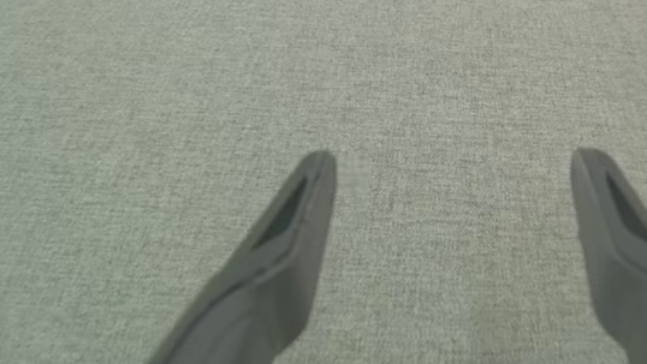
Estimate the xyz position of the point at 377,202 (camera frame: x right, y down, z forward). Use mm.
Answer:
(18, 7, 190)

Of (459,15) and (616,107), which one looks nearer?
(616,107)

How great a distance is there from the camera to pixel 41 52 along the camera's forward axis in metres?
0.262

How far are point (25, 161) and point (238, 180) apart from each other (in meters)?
0.074

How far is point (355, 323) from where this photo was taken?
0.550ft

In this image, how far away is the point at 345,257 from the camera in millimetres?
180

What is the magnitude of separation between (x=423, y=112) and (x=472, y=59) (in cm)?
3.8

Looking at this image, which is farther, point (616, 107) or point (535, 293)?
point (616, 107)

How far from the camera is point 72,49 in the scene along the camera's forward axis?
0.261m

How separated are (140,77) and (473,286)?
0.504 feet

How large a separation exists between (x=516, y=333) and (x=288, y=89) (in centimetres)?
12.4

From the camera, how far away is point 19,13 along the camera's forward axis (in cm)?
28.8

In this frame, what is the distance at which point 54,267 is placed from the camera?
0.623 feet

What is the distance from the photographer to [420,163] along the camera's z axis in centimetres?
19.8

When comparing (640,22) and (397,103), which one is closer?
(397,103)

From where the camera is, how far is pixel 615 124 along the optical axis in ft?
0.657

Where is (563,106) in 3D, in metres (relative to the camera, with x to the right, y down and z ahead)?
(0.091, -0.029, 0.208)

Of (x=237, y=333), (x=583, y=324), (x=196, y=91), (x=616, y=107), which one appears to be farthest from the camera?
(x=196, y=91)

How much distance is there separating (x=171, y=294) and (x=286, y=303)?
10.2 centimetres

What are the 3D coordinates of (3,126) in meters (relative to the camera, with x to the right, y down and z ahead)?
(-0.113, -0.020, 0.231)

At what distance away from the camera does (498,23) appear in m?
0.247

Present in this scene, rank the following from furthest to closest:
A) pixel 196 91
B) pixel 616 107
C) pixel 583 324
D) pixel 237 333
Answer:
pixel 196 91
pixel 616 107
pixel 583 324
pixel 237 333

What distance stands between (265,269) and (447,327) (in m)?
0.095
